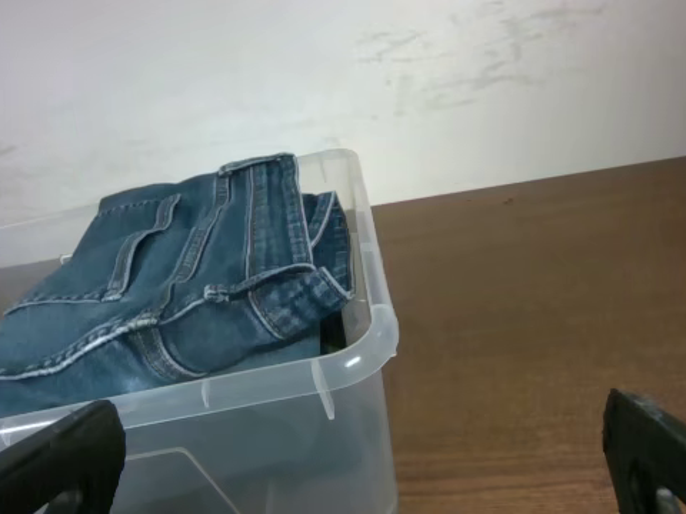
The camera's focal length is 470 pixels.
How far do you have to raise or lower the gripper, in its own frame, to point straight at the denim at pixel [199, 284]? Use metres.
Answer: down: 0.049
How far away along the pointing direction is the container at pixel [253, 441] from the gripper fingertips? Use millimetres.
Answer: 92
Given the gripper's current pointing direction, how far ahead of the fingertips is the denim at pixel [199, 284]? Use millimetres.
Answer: 152
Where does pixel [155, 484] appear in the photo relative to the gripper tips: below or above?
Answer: below
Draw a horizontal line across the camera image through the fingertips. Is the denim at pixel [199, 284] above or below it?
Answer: above
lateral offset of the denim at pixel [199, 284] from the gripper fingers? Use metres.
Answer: left: 0.080
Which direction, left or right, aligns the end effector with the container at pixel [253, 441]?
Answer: left
